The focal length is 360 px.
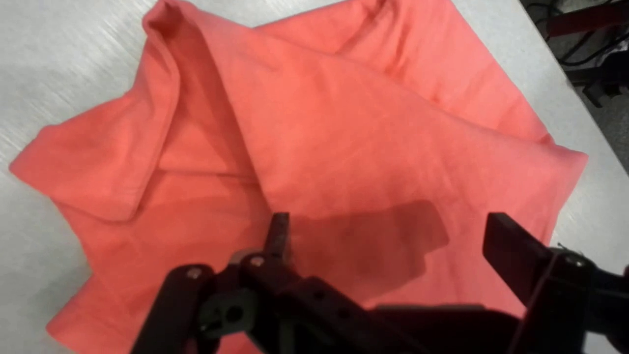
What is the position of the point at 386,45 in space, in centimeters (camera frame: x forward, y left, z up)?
(20.3, -4.0, 7.5)

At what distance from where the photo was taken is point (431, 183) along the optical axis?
0.200 m

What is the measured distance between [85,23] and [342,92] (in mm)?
136

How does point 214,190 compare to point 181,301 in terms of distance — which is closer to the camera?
point 181,301

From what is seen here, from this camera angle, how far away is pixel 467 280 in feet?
0.685

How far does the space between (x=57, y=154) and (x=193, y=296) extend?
0.119 metres

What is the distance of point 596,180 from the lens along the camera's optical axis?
0.277m

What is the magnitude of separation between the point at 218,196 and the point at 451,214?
5.18 inches

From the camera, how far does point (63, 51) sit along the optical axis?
183 millimetres

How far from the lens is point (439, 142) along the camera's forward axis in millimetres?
201

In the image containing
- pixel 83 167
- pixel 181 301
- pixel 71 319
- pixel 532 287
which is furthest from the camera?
pixel 71 319

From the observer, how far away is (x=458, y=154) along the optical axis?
20.4 centimetres

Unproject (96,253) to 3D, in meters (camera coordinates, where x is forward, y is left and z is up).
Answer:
(0.194, 0.118, -0.041)

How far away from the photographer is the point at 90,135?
0.170 m

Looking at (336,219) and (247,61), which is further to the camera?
(336,219)

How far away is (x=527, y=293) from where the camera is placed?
0.129 metres

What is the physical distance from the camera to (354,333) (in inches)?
3.06

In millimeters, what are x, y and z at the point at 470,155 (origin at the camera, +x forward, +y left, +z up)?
(206, -88, 13)

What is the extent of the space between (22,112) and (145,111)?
0.070 meters

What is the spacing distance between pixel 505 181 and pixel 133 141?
204 mm

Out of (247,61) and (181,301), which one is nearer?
(181,301)

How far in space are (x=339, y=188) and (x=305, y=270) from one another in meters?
0.046

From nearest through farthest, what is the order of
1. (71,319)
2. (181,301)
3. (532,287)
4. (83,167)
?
(181,301)
(532,287)
(83,167)
(71,319)
